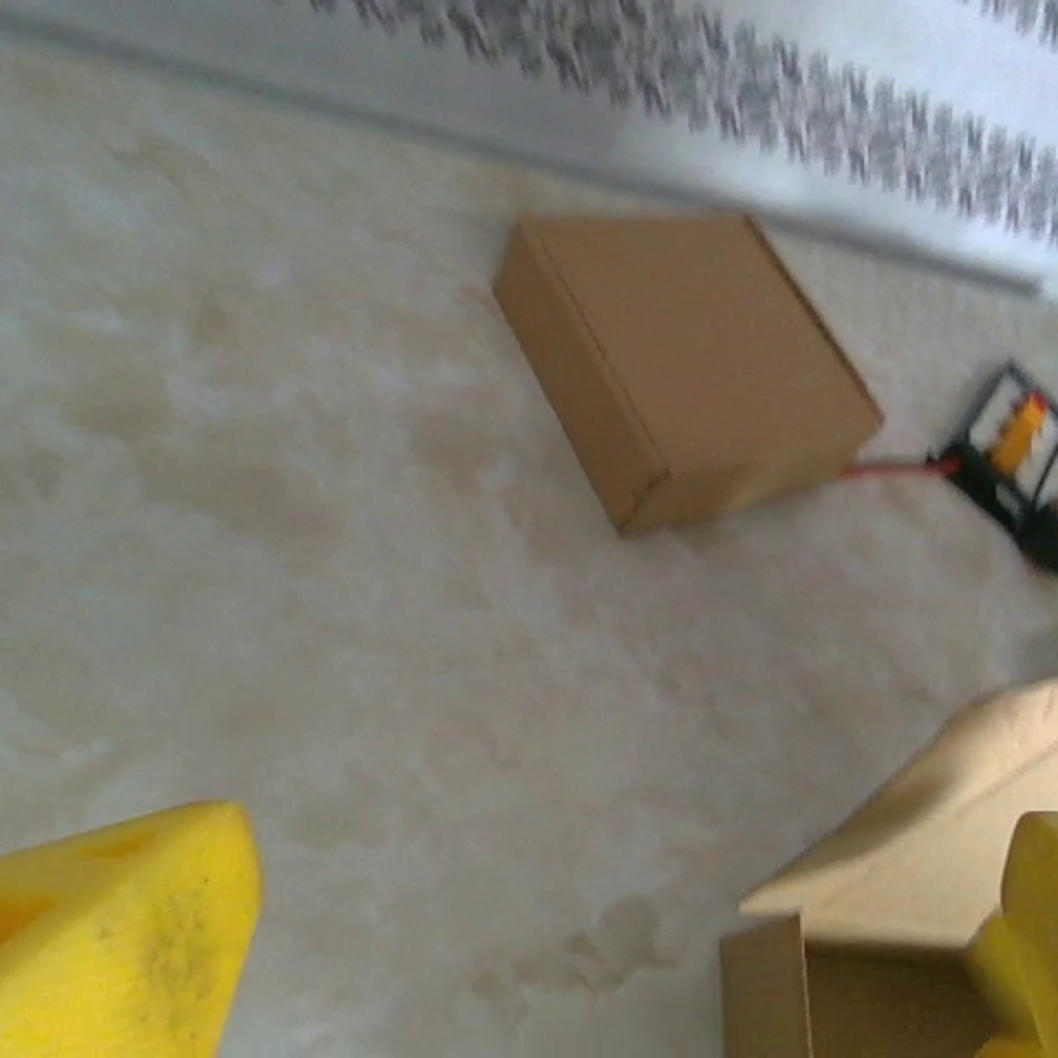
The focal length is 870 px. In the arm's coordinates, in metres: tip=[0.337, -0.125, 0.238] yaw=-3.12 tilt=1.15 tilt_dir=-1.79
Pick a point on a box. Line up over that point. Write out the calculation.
Box: at (706, 395)
Spot straight below the gripper: (274, 1048)
Offset right in the image ≈ 0.122 m
Offset up in the image ≈ 0.268 m
Image right, in the arm's axes = (cos(yaw), sin(yaw)) = (cos(-3.12), sin(-3.12)) = (-1.000, -0.022)
Image up, in the arm's axes = (-sin(yaw), cos(yaw)) = (0.022, -1.000)
Move = offset right · image right + offset up · image up = 0.122 · (-1.000, -0.022) + 0.268 · (0.022, -1.000) = (-0.116, -0.271) m
Target = tip + move = (0.337, -0.125) + (-0.116, -0.271) = (0.221, -0.396) m
Length of the move = √((-0.116)² + (-0.271)²) = 0.295 m
Lined up to begin with (within 0.02 m)? 0.295 ≥ 0.02, so no
